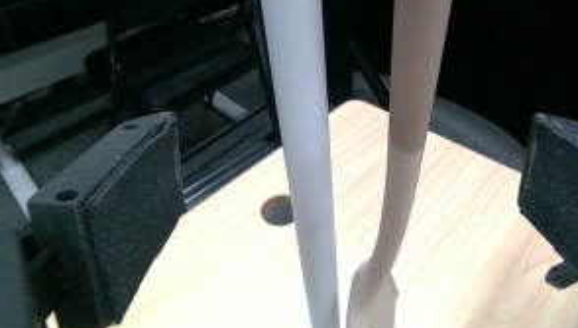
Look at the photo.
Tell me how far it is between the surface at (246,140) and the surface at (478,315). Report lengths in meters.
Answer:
It's about 1.296 m.
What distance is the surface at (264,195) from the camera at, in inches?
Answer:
21.9 in or so.
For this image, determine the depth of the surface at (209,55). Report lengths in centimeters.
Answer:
The surface at (209,55) sits about 125.3 cm away.
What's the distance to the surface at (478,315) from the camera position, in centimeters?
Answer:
Roughly 41.2 cm from the viewpoint.
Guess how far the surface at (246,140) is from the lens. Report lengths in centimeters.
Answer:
163.9 cm.
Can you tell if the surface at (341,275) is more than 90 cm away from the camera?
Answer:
Nope.
